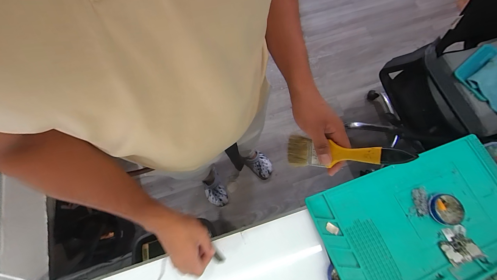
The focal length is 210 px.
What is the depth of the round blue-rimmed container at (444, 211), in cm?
45.6
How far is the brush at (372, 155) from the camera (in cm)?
34.3
